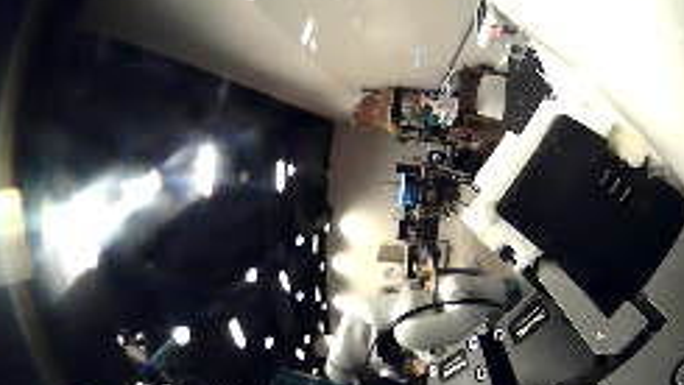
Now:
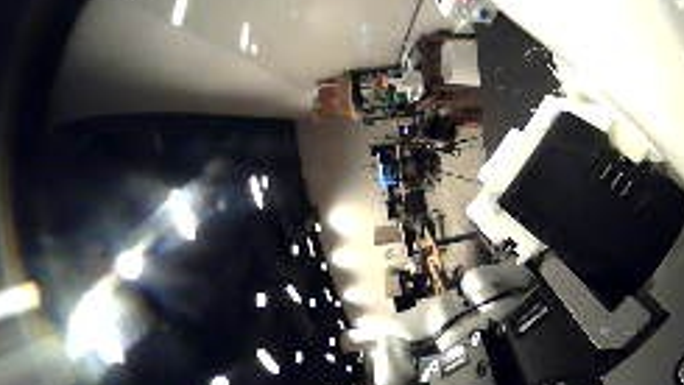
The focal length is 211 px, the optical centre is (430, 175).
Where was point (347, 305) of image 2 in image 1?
[333, 310]
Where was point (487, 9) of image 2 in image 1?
[518, 45]
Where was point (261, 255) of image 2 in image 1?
[266, 231]
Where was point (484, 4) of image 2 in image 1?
[516, 41]
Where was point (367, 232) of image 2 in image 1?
[373, 247]
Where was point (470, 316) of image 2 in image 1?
[434, 311]
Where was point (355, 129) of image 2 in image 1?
[388, 145]
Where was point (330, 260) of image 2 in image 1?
[330, 263]
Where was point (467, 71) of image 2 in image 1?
[496, 105]
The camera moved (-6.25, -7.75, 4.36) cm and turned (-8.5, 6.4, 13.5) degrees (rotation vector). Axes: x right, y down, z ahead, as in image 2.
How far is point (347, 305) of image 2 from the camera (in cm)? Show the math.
In image 1: (333, 310)
Lens distortion: too large to triangulate
Depth ~ 615.0 cm
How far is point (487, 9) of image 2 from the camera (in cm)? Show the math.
In image 1: (518, 45)
Lens distortion: too large to triangulate
Depth ~ 55.3 cm
